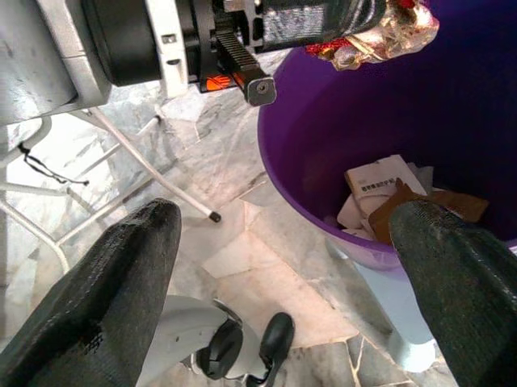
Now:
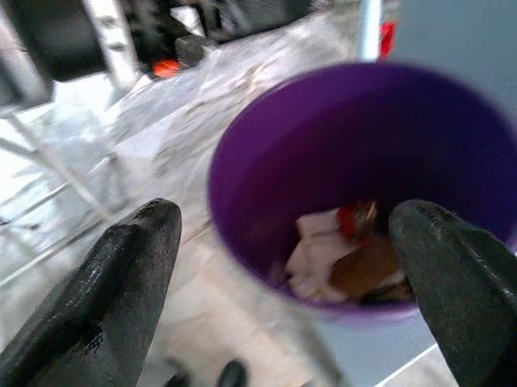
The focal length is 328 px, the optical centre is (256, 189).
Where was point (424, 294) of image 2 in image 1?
on the gripper
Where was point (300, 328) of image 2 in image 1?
[347, 285]
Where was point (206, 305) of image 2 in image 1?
[252, 261]
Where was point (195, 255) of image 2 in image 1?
[240, 213]
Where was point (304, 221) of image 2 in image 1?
[355, 174]
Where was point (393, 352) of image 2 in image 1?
hidden
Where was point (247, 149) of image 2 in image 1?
[298, 91]
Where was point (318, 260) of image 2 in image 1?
[371, 213]
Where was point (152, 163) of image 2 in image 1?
[197, 123]
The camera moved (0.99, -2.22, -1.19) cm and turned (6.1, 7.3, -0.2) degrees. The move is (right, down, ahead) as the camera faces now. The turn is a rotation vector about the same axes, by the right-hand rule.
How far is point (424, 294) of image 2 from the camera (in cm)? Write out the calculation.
In image 1: it moves with the camera, so can't triangulate
Depth by eye ~ 8.6 cm
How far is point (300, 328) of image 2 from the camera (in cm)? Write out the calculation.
In image 1: (347, 285)
Lens distortion: small
With the camera's turn undone = (347, 285) rotated by (-6.1, -7.3, 0.2) degrees = (305, 321)
Shift in y = 321 - 328 = -7 px, too small to triangulate
Depth by eye ~ 76.3 cm
